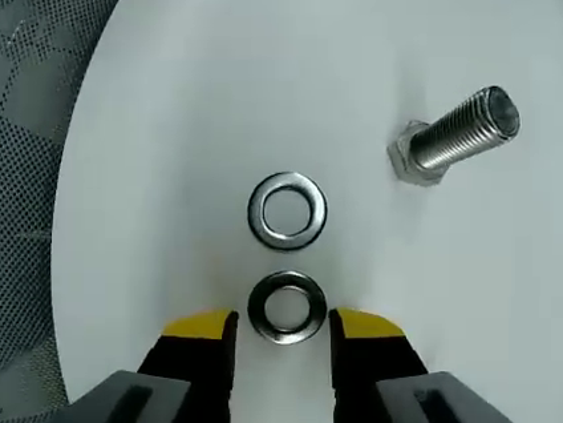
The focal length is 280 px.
Measured from the camera, the small metal bolt is 2.7 in away.
The washer located at x=278, y=182 has a width of 1.4 in.
The camera depth at the washer located at x=278, y=182 is 5.1 in.
